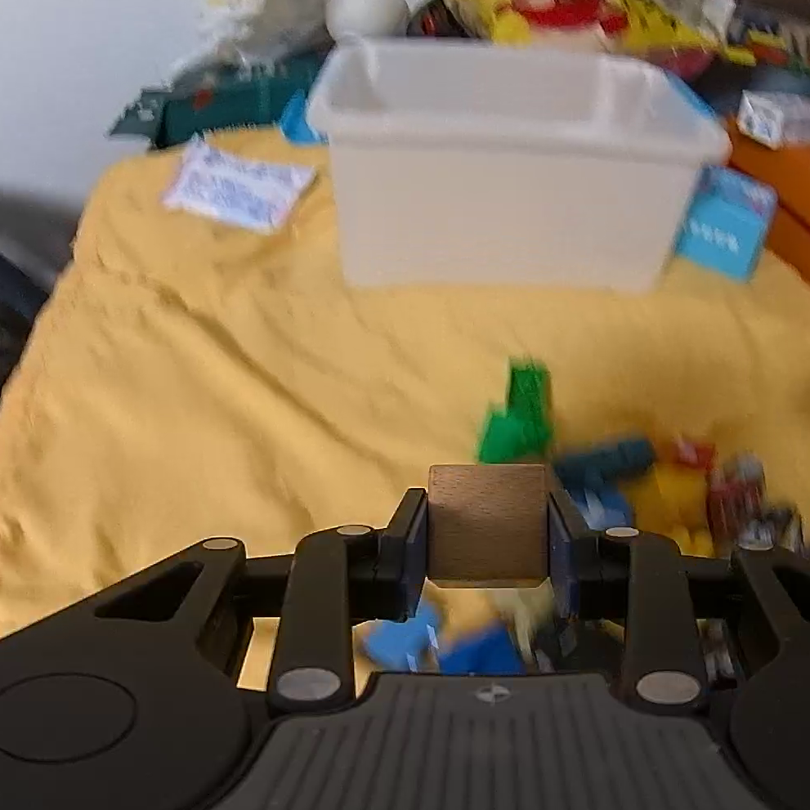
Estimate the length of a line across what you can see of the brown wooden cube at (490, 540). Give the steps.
Real size ≈ 3.0 cm
Endpoints: (490, 465), (490, 587)
Size in the image = 587 − 465 = 122 px
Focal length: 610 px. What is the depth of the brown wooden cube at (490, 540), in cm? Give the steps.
Depth = focal length × real size ÷ size in the image = 610 × 3.0 ÷ 122 = 15.0 cm
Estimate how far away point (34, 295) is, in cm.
65.2
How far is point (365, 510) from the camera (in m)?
0.29
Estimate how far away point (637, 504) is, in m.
0.29
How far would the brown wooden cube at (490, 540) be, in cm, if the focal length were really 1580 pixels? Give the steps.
Depth = focal length × real size ÷ size in the image = 1580 × 3.0 ÷ 122 = 38.9 cm
